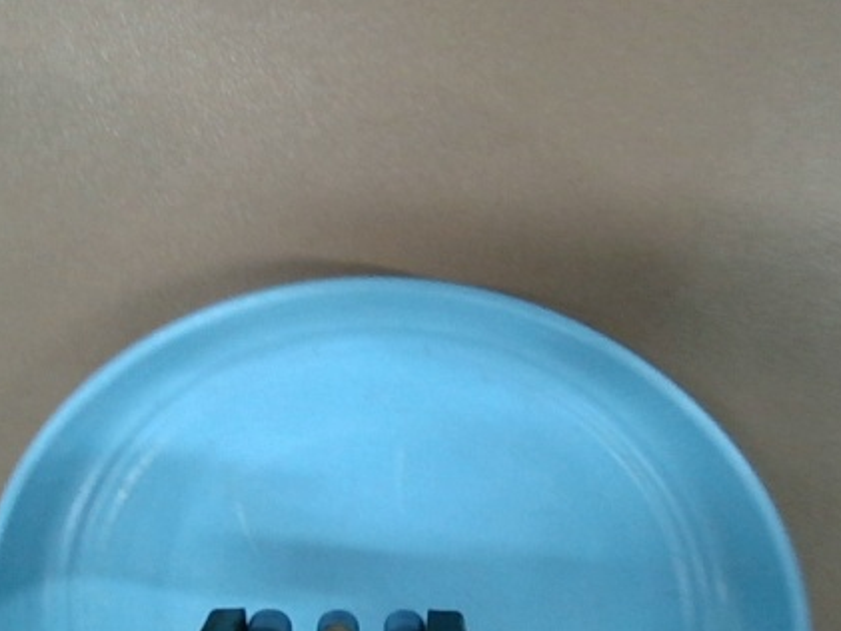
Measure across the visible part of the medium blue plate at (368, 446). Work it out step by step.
Real size ≈ 17.8 cm
Opposite edges: (8, 486), (796, 561)
Size in the image = √((796 − 8)² + (561 − 486)²) = 792 px
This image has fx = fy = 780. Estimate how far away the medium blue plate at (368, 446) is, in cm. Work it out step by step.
Depth = focal length × real size / size in the image = 780 × 17.8 / 792 = 17.5 cm
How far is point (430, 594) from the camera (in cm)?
20.3
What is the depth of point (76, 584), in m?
0.201
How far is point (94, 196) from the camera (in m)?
0.186
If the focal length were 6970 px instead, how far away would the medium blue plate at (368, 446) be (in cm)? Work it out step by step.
Depth = focal length × real size / size in the image = 6970 × 17.8 / 792 = 156.6 cm
